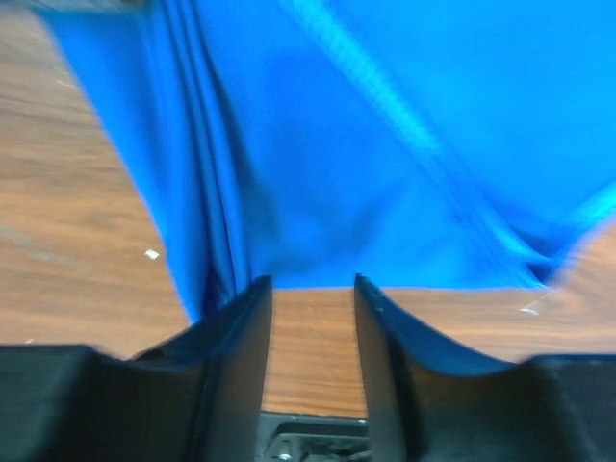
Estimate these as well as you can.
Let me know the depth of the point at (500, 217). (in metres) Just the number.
0.167
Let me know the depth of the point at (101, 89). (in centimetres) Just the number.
11.5
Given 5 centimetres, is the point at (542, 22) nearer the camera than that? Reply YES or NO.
NO.
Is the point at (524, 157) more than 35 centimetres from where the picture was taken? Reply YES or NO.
NO.
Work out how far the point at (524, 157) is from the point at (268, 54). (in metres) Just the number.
0.105
